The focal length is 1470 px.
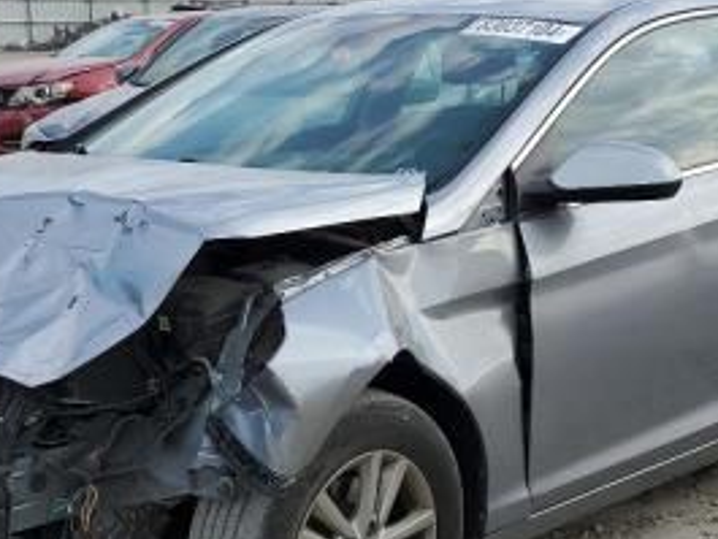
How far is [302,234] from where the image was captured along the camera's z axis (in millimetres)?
3485

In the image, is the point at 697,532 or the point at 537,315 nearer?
the point at 537,315

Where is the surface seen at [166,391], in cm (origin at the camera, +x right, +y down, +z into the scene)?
(-44, 28, 334)

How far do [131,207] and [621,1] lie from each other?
1810mm

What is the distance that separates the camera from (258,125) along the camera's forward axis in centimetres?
429

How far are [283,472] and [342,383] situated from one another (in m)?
0.25

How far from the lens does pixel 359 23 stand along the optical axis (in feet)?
15.5

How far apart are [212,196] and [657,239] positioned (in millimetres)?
1299

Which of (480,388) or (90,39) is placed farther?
(90,39)

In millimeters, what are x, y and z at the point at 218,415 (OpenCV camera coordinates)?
(-297, 308, 3084)

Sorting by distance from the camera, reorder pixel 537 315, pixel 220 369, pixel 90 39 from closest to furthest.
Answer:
1. pixel 220 369
2. pixel 537 315
3. pixel 90 39

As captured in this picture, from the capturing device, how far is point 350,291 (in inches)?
131

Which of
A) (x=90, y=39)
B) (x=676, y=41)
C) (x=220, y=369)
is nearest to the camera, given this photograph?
(x=220, y=369)

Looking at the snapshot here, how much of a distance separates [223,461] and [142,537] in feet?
1.64

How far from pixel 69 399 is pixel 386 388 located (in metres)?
0.75

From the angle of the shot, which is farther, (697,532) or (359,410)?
(697,532)

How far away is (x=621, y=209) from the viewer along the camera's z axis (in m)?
4.00

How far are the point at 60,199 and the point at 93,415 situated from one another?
1.82ft

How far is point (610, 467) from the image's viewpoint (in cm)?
399

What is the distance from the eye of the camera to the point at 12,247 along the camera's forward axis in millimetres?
3309

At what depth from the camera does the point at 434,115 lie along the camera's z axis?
403 cm

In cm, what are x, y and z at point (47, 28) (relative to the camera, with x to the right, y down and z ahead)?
(-1026, -791, 4869)

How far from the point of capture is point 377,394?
11.0ft
